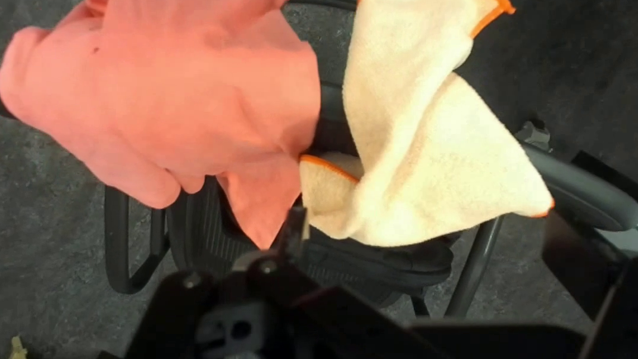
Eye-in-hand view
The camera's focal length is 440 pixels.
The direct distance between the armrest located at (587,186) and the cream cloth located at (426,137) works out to 13 centimetres.
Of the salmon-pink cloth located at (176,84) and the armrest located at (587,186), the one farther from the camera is the armrest.
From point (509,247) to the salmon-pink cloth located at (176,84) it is 142 centimetres.
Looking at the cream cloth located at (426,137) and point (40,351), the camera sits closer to the cream cloth located at (426,137).
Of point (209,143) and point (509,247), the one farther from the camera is point (509,247).
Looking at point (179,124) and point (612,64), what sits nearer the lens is point (179,124).
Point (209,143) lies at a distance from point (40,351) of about 189 centimetres.
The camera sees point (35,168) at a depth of 140 centimetres.
